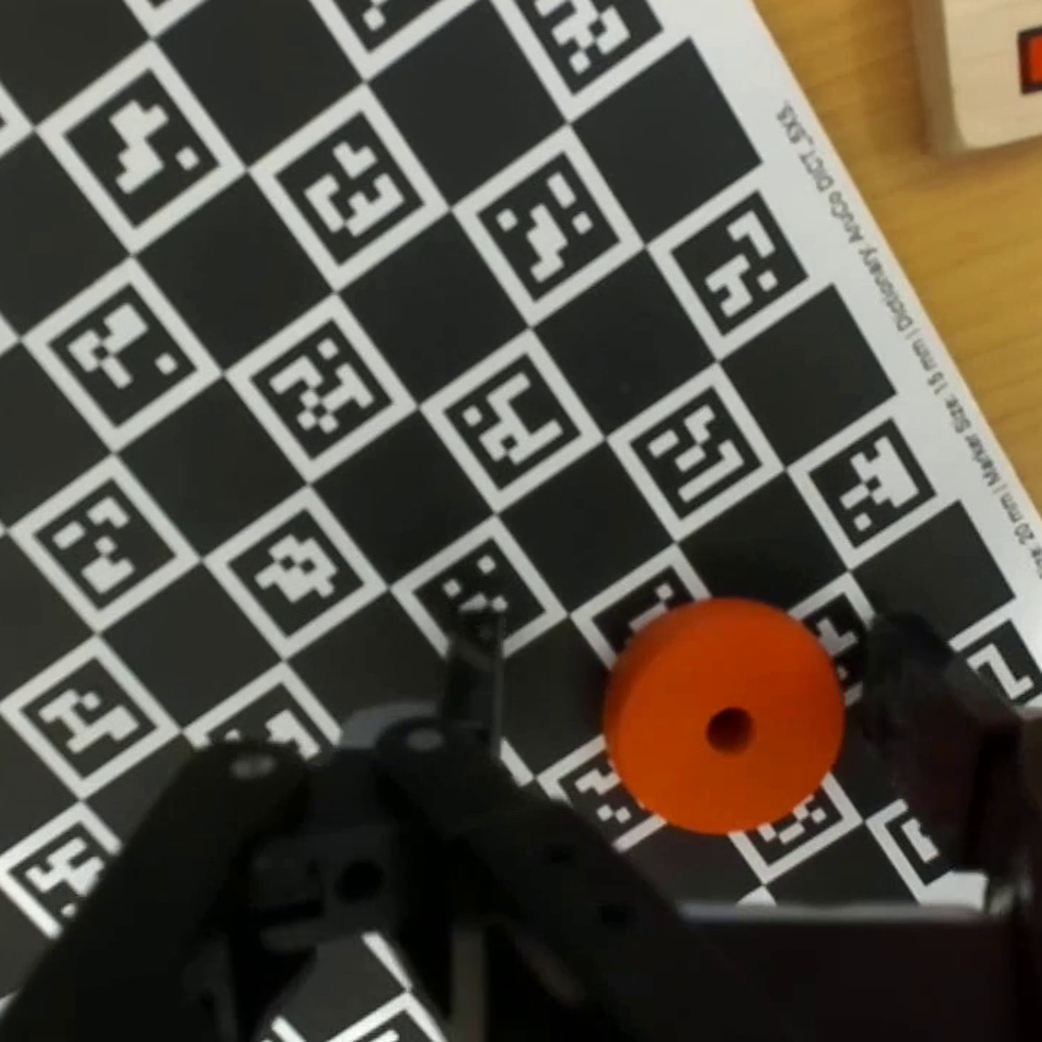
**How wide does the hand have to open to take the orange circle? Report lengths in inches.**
1.4

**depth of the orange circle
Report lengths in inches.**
6.5

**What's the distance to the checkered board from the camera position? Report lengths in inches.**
6.2

